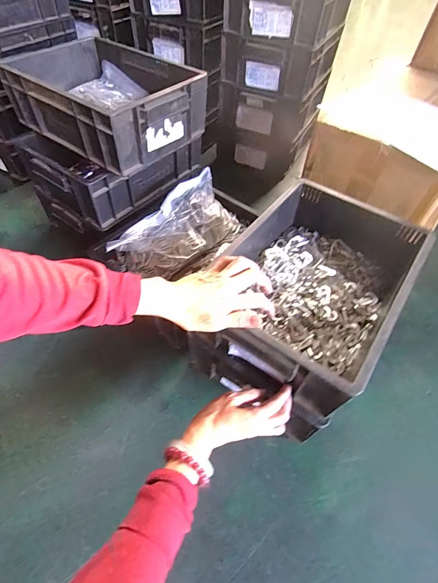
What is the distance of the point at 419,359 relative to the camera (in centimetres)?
63.3

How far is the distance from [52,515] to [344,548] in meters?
0.417

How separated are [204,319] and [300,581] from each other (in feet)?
1.239

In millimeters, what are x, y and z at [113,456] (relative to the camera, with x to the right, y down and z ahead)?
(-169, 266, 499)

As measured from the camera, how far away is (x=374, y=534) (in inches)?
17.83

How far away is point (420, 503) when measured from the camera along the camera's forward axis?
47.8 centimetres

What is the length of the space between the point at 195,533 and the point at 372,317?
1.387 feet

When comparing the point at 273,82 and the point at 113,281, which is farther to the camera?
the point at 273,82

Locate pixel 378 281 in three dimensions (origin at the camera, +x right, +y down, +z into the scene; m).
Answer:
(0.283, -0.018, 0.573)

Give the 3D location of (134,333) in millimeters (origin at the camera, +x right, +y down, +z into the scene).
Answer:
(-166, 83, 616)

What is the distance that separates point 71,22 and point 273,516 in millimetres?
1272

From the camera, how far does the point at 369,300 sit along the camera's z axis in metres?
0.539

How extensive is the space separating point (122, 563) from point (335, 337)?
39.0 centimetres

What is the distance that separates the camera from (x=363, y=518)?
0.463m

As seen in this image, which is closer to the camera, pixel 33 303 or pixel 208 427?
pixel 33 303

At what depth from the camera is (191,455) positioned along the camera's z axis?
14.12 inches

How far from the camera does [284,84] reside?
863 millimetres

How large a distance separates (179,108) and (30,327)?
0.483 meters

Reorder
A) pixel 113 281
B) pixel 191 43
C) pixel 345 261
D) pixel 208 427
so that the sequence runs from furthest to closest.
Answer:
pixel 191 43, pixel 345 261, pixel 208 427, pixel 113 281

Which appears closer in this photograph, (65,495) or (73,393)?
(65,495)

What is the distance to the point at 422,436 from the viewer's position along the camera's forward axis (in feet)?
1.790

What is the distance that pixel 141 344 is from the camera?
61.0 centimetres

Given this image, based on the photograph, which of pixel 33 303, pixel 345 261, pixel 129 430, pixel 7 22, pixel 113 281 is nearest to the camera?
pixel 33 303
